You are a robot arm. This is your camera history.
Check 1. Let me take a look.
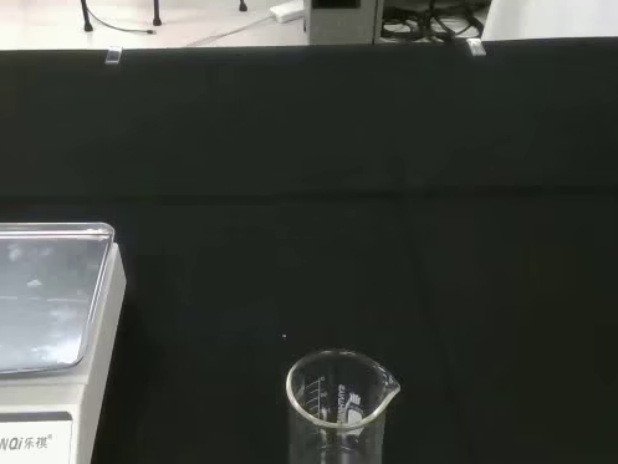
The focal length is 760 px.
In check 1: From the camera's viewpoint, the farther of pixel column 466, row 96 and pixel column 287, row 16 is pixel column 287, row 16.
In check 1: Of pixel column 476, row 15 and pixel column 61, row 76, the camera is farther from pixel column 476, row 15.
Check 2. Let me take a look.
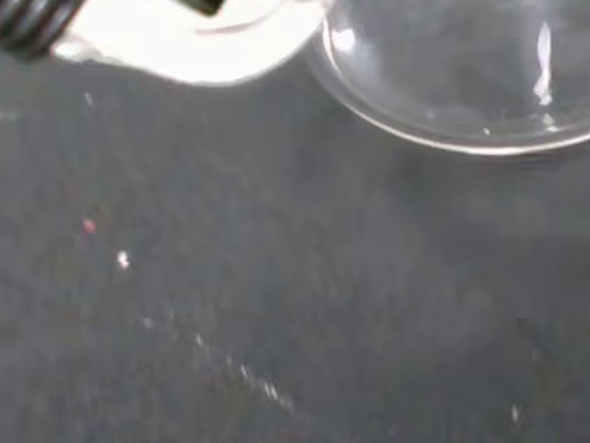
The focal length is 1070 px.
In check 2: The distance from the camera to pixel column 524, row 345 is fourteen centimetres.
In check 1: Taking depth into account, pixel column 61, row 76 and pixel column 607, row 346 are seventy-one centimetres apart.
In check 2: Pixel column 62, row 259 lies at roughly sixteen centimetres from the camera.
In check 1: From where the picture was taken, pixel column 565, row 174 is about eighty-three centimetres away.
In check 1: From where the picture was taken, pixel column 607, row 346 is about sixty-five centimetres away.
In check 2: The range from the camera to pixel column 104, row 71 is eighteen centimetres.
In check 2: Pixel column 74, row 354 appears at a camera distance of fifteen centimetres.
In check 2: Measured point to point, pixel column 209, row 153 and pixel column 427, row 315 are four centimetres apart.
